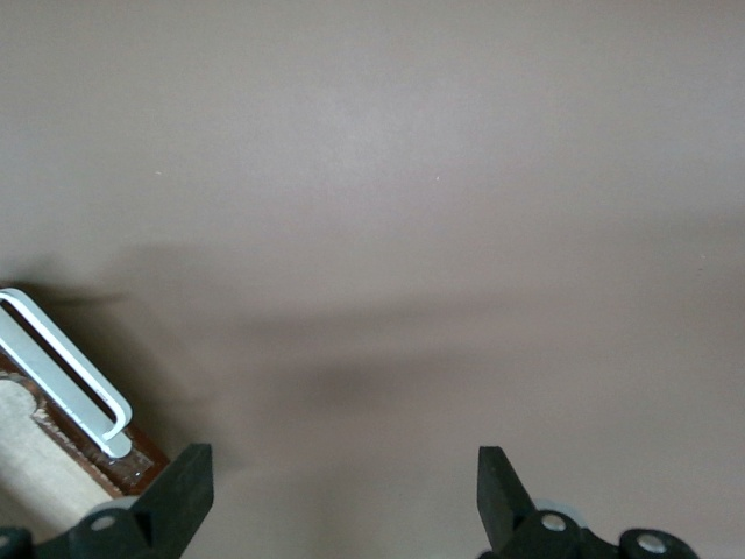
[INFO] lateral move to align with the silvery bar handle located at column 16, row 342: 12 inches left
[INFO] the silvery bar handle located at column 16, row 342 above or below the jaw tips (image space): above
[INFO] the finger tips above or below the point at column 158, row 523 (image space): above
